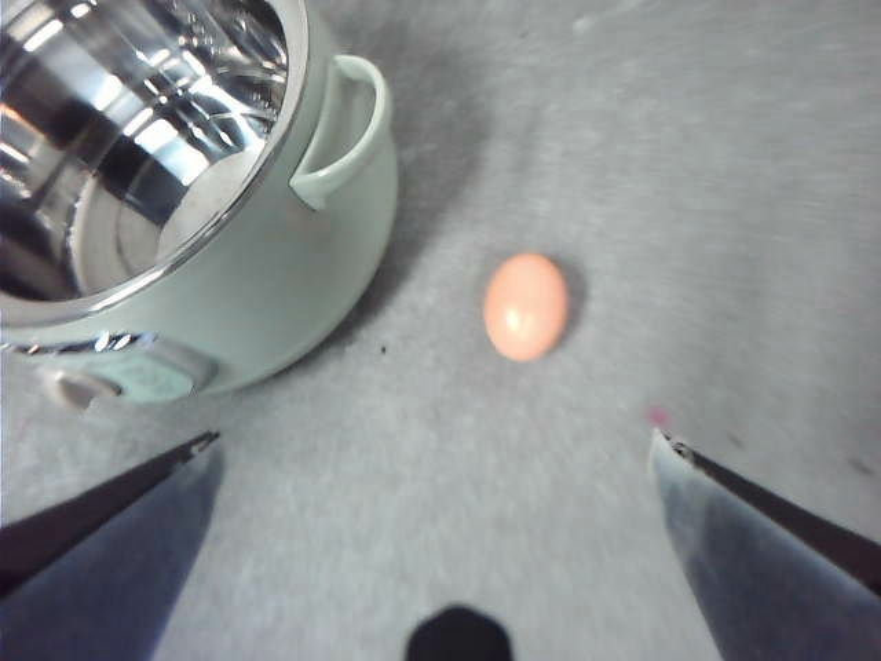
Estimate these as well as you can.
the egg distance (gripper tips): 19.1 cm
